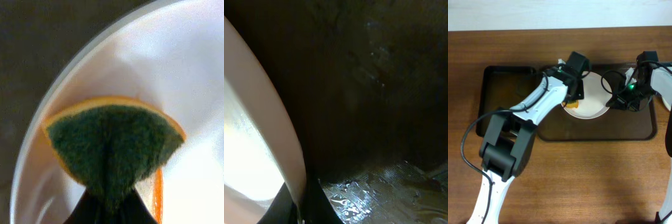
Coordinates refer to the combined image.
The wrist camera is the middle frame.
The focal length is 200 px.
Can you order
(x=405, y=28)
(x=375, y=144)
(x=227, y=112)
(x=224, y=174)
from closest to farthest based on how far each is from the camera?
(x=405, y=28), (x=375, y=144), (x=227, y=112), (x=224, y=174)

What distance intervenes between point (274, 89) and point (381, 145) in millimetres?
41

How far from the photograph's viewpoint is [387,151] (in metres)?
0.068

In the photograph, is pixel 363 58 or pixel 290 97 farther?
pixel 290 97

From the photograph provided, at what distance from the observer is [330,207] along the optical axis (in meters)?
0.064

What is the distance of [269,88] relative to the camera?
6.6 cm

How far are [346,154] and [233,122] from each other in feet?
0.220

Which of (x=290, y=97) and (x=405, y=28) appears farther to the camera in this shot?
(x=290, y=97)

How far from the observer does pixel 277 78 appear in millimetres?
75

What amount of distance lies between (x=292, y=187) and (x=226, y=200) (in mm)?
134

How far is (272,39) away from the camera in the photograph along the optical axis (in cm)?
6.6

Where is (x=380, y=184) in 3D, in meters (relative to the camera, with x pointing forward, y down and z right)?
(0.078, 0.026, 0.016)

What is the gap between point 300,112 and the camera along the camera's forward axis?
7.8 centimetres

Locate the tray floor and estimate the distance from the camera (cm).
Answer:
(403,81), 5.4 cm

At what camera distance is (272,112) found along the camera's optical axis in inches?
2.61

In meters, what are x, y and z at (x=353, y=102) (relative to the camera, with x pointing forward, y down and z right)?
(0.064, -0.003, 0.005)

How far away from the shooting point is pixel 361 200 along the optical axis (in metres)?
0.088
